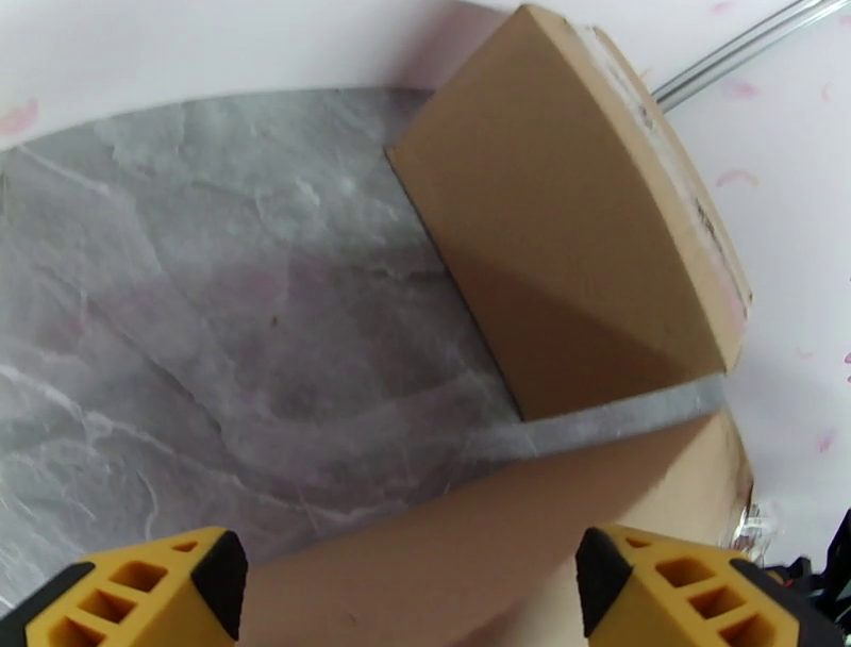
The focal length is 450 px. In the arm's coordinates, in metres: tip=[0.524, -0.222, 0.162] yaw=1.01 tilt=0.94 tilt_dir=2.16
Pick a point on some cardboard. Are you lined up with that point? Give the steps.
Cardboard: pixel (563, 203)
Going straight down, the gripper lands at: (273, 511)
Offset right in the picture: about 0.114 m
Offset up in the picture: about 0.161 m
Picture right, in the arm's axes = (cos(yaw), sin(yaw)) = (cos(1.01), sin(1.01)) = (0.532, 0.847)
Picture up, in the arm's axes = (-sin(yaw), cos(yaw)) = (-0.847, 0.532)
Move = offset right * picture right + offset up * picture up = 0.114 * (0.532, 0.847) + 0.161 * (-0.847, 0.532) = (-0.076, 0.182) m
New position = tip + move = (0.524, -0.222) + (-0.076, 0.182) = (0.448, -0.040) m
Distance to move = sqrt((-0.076)^2 + 0.182^2) = 0.197 m
Lined up (within 0.02 m)? 0.197 >= 0.02, so no
